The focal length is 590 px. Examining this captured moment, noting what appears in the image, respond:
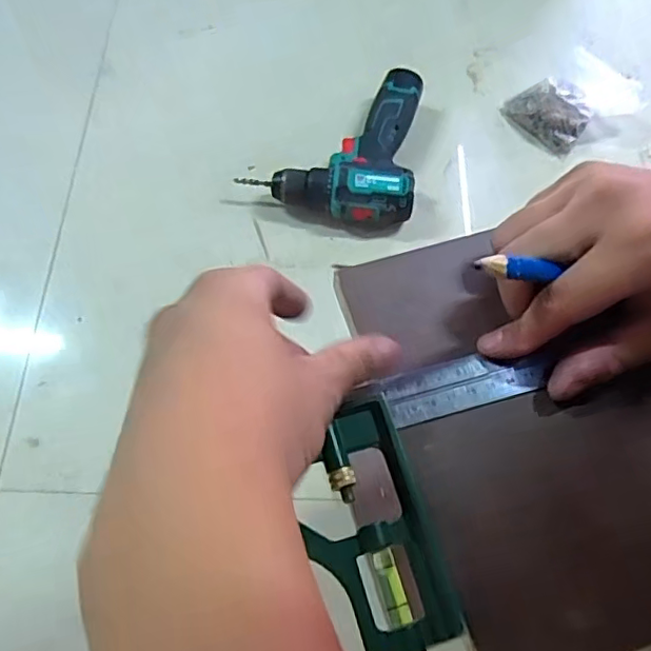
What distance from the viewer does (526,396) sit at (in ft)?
0.903

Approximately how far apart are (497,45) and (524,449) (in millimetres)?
697

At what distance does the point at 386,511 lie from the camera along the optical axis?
25.1 cm

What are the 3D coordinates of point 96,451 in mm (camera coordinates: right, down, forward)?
(-216, 119, 554)

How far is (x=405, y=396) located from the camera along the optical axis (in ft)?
0.897

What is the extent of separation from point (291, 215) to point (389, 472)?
45.3cm

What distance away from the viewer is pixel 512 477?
26.4 cm

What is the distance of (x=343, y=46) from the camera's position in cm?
85.0

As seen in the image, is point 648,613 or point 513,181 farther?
point 513,181

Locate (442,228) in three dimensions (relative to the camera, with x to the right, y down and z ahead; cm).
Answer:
(13.5, -11.2, 67.3)

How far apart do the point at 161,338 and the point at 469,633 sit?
167mm

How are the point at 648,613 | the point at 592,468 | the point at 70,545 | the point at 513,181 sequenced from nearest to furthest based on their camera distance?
the point at 648,613 → the point at 592,468 → the point at 70,545 → the point at 513,181

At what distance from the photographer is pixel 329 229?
0.661 metres

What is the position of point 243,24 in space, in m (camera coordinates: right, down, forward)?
(-0.114, -0.420, 0.821)

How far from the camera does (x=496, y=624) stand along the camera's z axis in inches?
9.27

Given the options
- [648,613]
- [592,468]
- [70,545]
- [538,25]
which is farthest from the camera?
[538,25]

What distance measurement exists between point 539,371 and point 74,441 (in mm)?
446

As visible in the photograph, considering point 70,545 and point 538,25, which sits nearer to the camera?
point 70,545

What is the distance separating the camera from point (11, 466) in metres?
0.536

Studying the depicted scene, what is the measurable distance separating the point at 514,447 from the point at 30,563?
1.483ft

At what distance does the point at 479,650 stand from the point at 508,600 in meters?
0.022

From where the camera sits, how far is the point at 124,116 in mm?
739
